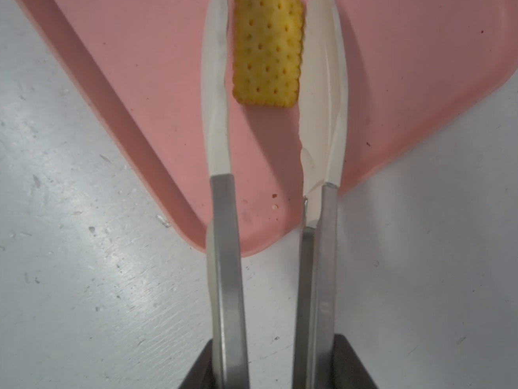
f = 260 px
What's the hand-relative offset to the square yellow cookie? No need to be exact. Right by 1 millimetre, up by 99 millimetres, forward by 85 millimetres
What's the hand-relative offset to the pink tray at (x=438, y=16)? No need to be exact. Right by 100 millimetres, up by 109 millimetres, forward by 119 millimetres
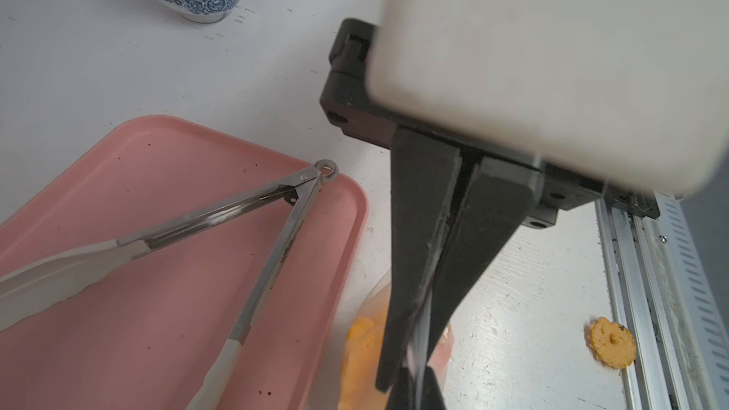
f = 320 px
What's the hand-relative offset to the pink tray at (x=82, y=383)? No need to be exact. Left by 180 millimetres, down by 81 millimetres, forward by 53 millimetres
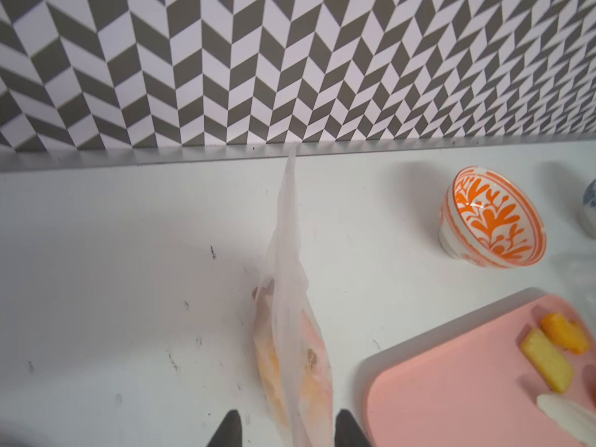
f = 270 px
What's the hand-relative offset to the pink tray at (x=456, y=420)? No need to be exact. Right by 162 millimetres, down by 144 millimetres, forward by 100 millimetres
